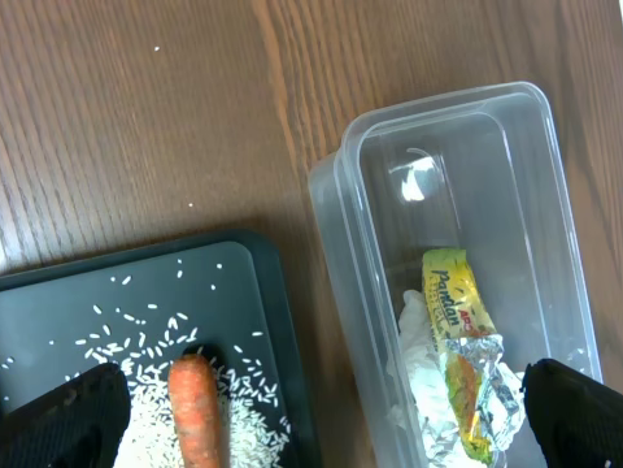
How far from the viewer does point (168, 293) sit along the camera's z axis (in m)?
0.272

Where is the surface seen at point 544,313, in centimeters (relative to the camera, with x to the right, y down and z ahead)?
(15.9, 5.4, 28.1)

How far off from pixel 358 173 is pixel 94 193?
0.166 metres

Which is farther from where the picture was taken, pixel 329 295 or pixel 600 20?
pixel 600 20

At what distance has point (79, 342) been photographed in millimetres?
257

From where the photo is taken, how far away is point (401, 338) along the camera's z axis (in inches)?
11.94

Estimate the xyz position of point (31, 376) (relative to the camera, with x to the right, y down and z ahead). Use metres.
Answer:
(-0.165, 0.084, 0.250)

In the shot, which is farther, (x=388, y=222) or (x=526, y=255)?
(x=388, y=222)

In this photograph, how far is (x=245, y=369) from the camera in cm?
28.7

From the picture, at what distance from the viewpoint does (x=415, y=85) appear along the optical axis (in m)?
0.326

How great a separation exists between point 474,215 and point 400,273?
72mm

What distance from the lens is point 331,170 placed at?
0.238m

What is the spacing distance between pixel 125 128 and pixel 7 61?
0.233 ft

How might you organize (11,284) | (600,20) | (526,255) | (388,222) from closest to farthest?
(11,284)
(526,255)
(388,222)
(600,20)

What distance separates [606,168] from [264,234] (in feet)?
1.097

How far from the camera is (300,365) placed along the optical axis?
28.9cm

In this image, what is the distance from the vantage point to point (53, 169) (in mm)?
254

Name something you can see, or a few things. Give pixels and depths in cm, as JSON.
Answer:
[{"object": "yellow-green wrapper", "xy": [457, 306], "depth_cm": 31.2}]
